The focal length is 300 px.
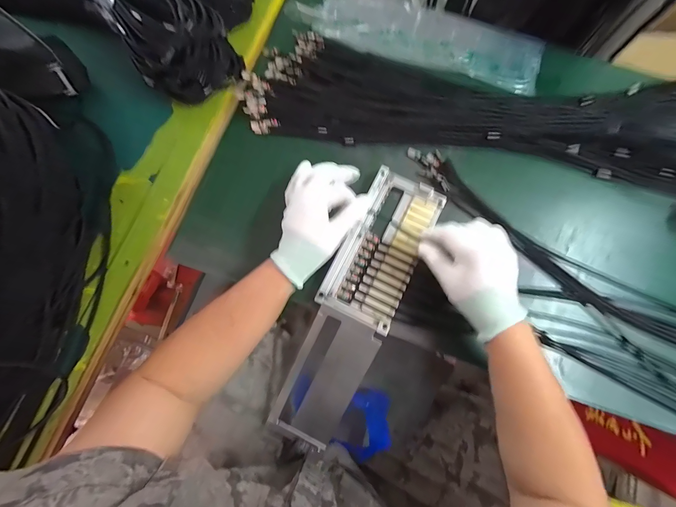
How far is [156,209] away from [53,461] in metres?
0.281

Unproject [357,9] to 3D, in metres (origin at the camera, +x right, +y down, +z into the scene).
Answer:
(0.032, -0.380, 0.483)

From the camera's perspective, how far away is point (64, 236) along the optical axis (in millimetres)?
360

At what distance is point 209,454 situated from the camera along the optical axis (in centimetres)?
40.6

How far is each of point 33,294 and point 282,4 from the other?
20.40 inches

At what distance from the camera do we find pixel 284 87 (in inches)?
17.44

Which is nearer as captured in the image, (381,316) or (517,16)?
(381,316)

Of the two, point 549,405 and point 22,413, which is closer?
point 549,405

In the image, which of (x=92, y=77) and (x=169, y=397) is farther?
(x=92, y=77)

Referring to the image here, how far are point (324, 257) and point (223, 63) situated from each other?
29.6 centimetres

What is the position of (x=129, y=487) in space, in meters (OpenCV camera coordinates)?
(-0.155, 0.175, 0.227)

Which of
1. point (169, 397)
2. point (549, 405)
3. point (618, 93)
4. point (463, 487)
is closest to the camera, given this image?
point (549, 405)

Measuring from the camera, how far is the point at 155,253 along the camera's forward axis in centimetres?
39.6

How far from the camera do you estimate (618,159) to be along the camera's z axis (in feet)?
1.396

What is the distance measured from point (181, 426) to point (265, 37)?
1.770 feet

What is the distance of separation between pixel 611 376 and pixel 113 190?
695 millimetres

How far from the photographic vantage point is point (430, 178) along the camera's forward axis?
42.8 centimetres

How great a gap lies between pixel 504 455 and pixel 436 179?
34.3cm

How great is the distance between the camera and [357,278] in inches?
15.40

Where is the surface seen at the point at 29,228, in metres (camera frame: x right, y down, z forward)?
(-0.331, -0.027, 0.335)

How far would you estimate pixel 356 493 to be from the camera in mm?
360

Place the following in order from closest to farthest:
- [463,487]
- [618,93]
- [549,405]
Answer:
1. [549,405]
2. [463,487]
3. [618,93]

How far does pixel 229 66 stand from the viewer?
42.2 cm
